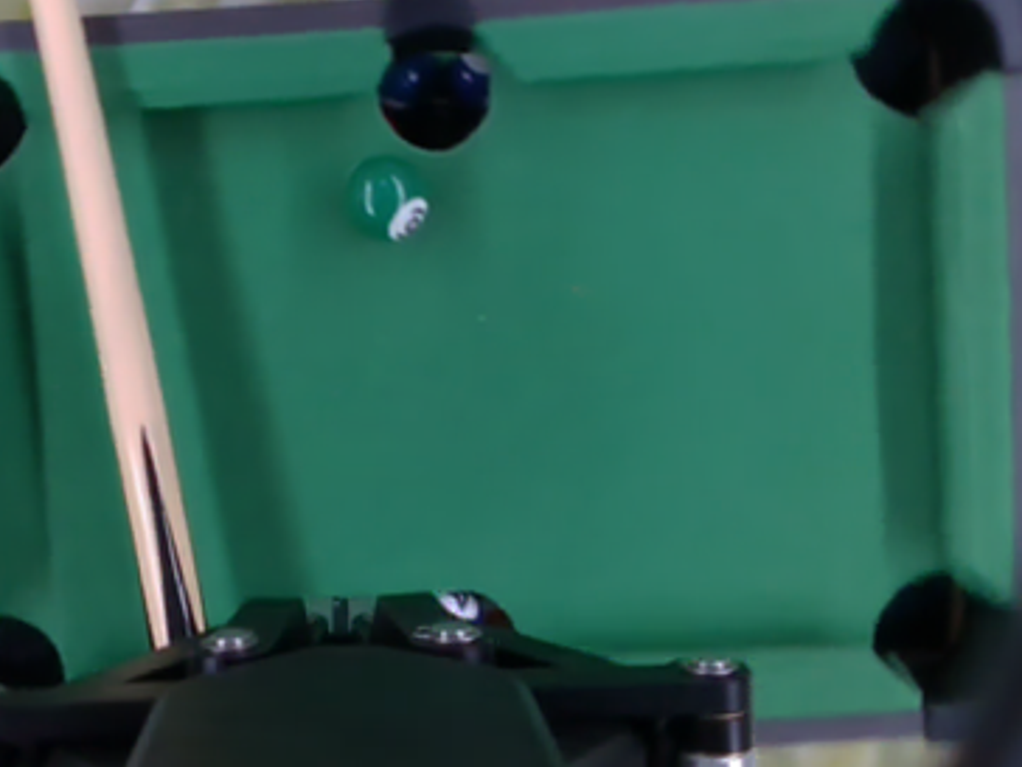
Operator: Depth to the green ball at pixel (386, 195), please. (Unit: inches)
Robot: Roughly 14.7 inches.
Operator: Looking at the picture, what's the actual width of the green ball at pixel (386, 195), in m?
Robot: The green ball at pixel (386, 195): about 0.023 meters.
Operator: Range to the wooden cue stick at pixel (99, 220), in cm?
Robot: Around 36.9 centimeters.
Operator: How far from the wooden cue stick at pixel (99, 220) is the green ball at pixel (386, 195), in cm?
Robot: That's roughly 8.4 centimeters.
